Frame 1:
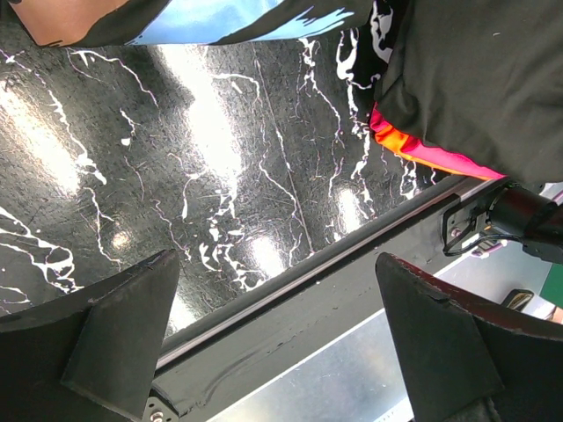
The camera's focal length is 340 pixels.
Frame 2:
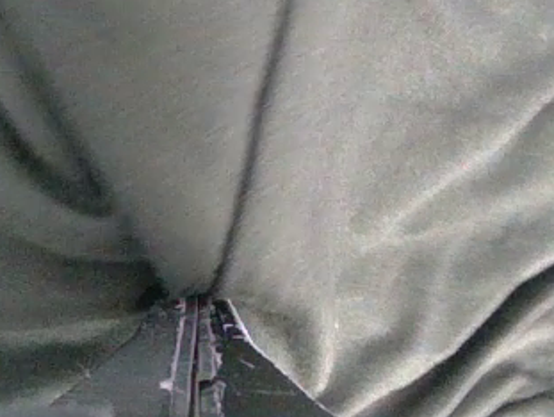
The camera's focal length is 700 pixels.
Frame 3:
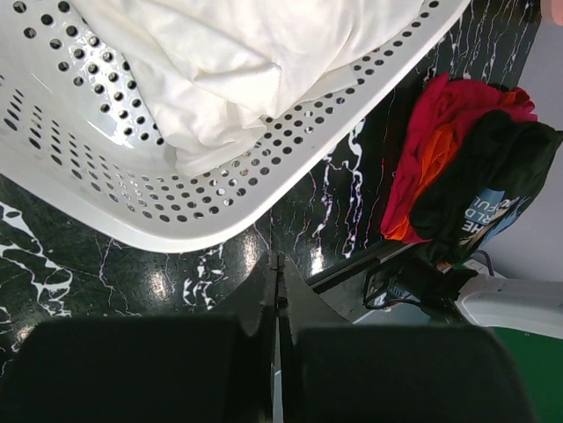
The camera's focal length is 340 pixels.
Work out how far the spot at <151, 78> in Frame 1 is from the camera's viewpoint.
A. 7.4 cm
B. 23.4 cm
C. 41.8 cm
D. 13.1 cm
B. 23.4 cm
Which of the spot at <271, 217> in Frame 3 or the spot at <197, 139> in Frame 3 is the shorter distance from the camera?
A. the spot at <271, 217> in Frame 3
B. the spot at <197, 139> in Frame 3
B. the spot at <197, 139> in Frame 3
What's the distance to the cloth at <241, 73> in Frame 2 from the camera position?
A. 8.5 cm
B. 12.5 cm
B. 12.5 cm
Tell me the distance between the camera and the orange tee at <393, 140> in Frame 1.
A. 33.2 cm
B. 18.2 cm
A. 33.2 cm
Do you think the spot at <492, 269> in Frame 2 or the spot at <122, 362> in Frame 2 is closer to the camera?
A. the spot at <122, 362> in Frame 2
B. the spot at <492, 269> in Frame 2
A. the spot at <122, 362> in Frame 2
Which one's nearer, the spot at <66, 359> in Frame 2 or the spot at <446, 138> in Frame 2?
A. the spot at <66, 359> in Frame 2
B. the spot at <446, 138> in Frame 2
A. the spot at <66, 359> in Frame 2
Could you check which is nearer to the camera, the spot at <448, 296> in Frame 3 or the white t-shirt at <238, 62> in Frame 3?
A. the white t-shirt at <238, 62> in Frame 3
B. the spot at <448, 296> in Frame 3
A. the white t-shirt at <238, 62> in Frame 3
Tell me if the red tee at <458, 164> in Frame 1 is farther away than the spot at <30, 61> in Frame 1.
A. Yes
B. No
A. Yes
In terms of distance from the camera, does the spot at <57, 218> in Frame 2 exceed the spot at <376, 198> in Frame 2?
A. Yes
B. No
B. No
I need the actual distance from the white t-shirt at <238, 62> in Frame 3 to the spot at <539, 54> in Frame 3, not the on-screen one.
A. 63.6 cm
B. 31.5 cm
A. 63.6 cm
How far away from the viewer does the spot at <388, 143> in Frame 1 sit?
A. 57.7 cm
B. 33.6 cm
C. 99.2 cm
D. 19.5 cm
B. 33.6 cm
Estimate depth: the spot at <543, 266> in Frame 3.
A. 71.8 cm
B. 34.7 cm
A. 71.8 cm
